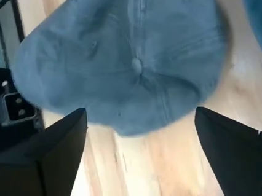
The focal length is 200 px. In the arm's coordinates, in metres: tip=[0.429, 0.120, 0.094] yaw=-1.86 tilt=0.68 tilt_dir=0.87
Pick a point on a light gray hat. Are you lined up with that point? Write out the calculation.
Light gray hat: at (134, 61)
Spot straight below the gripper: (185, 101)
Error right in the image ≈ -0.057 m
Error up in the image ≈ 0.031 m
Image right, in the arm's axes = (cos(yaw), sin(yaw)) = (cos(-1.86), sin(-1.86)) = (-0.285, -0.958)
Image up, in the arm's axes = (-sin(yaw), cos(yaw)) = (0.958, -0.285)
Move = error right · image right + error up · image up = -0.057 · (-0.285, -0.958) + 0.031 · (0.958, -0.285) = (0.046, 0.046) m
Goal = tip + move = (0.429, 0.120) + (0.046, 0.046) = (0.475, 0.166) m
Distance to move = √(0.046² + 0.046²) = 0.065 m
Lined up (within 0.02 m)? 0.065 ≥ 0.02, so no
